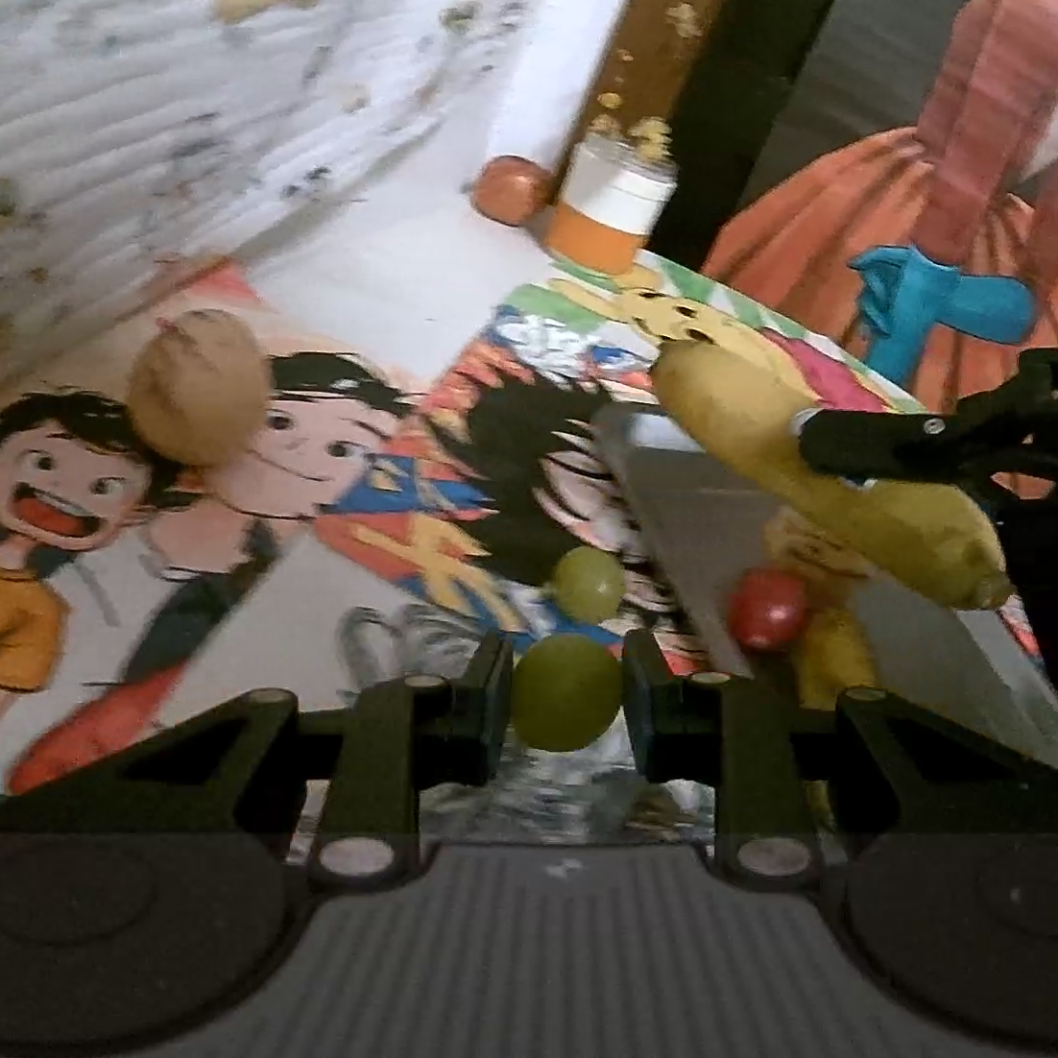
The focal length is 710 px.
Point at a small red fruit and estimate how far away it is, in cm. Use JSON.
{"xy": [768, 610], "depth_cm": 25.8}
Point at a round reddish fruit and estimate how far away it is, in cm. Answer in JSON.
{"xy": [514, 189], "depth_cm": 55.9}
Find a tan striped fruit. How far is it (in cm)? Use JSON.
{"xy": [202, 403], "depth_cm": 20.4}
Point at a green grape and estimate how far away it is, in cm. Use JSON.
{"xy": [566, 693], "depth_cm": 13.9}
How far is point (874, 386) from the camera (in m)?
0.610
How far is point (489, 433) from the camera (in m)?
0.318
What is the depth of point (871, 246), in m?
0.772
